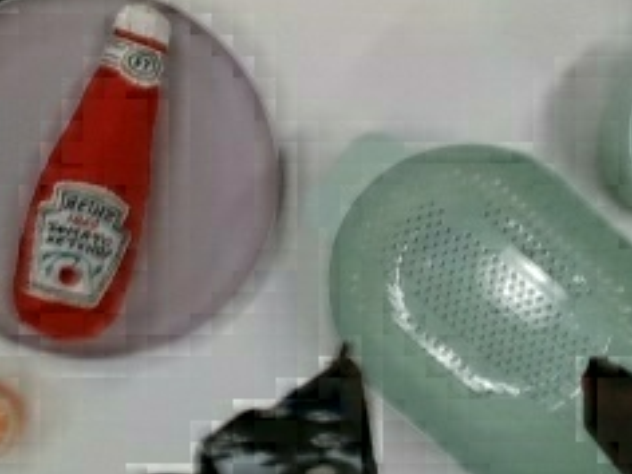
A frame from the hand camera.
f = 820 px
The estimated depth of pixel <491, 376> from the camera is 55 cm.
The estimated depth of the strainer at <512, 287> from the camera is 55 cm.
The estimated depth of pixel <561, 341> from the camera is 55 cm.
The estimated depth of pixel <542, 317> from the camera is 55 cm.
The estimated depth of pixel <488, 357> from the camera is 55 cm.
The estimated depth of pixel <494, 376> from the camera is 55 cm.
